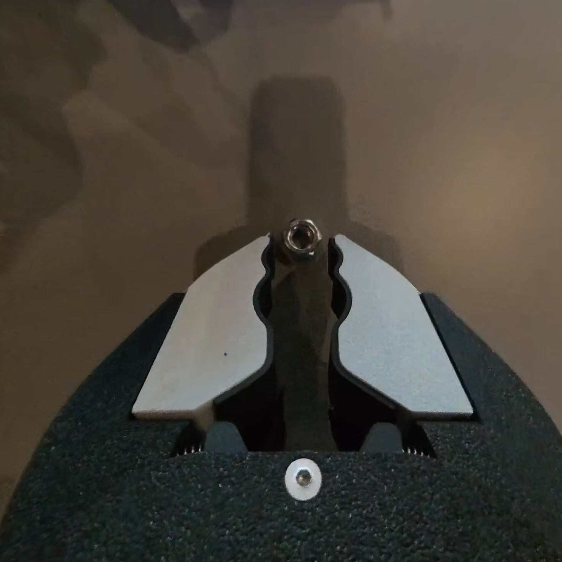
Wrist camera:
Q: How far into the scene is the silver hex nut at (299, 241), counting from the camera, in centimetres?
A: 14.2 cm
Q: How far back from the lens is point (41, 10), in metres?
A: 0.168 m
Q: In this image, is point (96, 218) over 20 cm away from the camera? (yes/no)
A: no
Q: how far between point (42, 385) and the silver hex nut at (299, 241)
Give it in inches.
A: 5.0 in
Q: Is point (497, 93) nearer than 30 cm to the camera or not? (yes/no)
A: yes
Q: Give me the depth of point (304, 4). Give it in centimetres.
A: 16.8 cm
